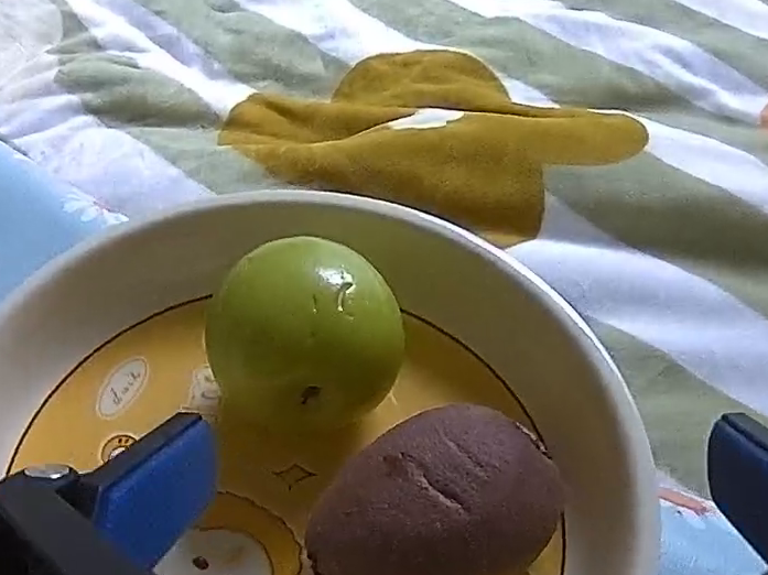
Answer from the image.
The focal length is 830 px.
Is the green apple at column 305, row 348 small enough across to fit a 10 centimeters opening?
Yes
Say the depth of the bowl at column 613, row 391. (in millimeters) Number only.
215
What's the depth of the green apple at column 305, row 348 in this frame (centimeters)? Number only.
20.7
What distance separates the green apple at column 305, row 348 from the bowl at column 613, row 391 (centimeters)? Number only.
8.2
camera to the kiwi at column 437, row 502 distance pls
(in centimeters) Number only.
18.6
